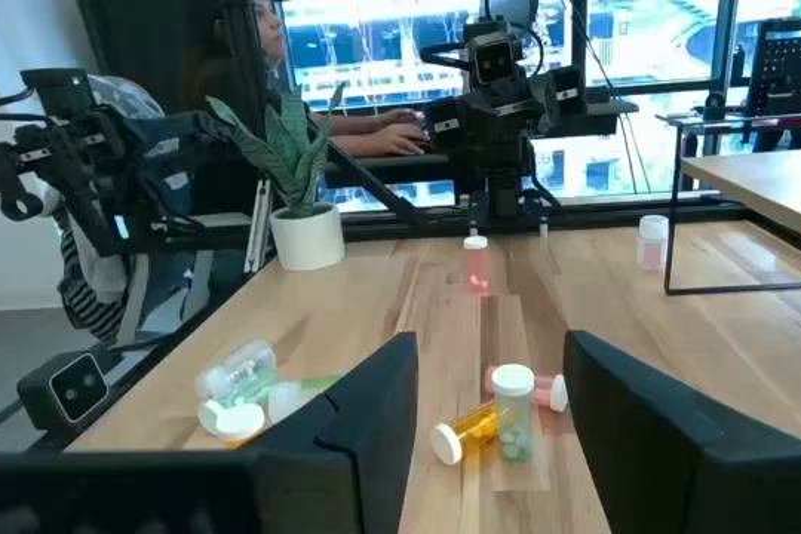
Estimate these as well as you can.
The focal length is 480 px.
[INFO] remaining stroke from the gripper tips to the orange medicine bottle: 0.173 meters.
